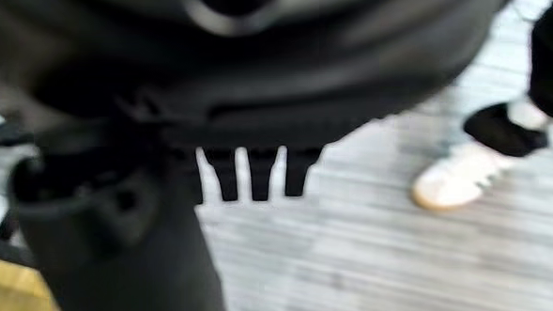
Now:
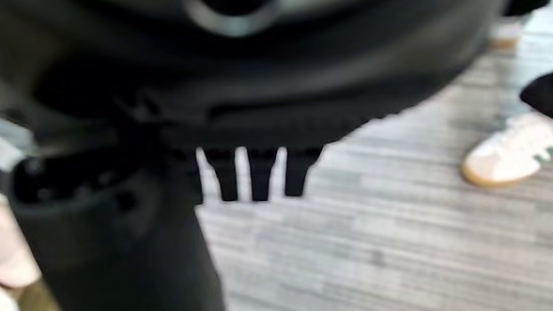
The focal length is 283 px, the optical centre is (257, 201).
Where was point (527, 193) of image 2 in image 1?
[469, 216]
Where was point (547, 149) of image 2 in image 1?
[487, 177]
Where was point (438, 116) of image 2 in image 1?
[389, 142]
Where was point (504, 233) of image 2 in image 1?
[451, 255]
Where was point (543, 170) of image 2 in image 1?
[483, 195]
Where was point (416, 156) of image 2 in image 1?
[371, 179]
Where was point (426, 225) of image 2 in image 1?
[381, 248]
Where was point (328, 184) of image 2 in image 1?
[289, 206]
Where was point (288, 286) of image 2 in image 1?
out of view
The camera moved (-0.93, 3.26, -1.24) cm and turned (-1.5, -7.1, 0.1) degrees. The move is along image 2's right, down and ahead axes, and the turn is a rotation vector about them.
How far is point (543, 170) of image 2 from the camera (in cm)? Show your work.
In image 1: (483, 195)
Lens distortion: small
Corrected for the turn = (483, 195) rotated by (1.5, 7.1, -0.1) degrees = (547, 186)
Parallax in y = 186 - 170 = 16 px
Pixels from centre = 186 - 201 = -15 px
Depth = (focal length * move down - pixels from centre * move ahead) / parallax = (283 * 3.26 - (-15) * (-1.24)) / 16 = (922.58 - 18.6) / 16 = 903.98 / 16 = 56.5 cm
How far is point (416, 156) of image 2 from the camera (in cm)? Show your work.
In image 1: (371, 179)
Lens distortion: small
Corrected for the turn = (371, 179) rotated by (1.5, 7.1, -0.1) degrees = (414, 170)
Parallax in y = 170 - 156 = 14 px
Pixels from centre = 170 - 201 = -31 px
Depth = (focal length * move down - pixels from centre * move ahead) / parallax = (283 * 3.26 - (-31) * (-1.24)) / 14 = (922.58 - 38.44) / 14 = 884.14 / 14 = 63.2 cm
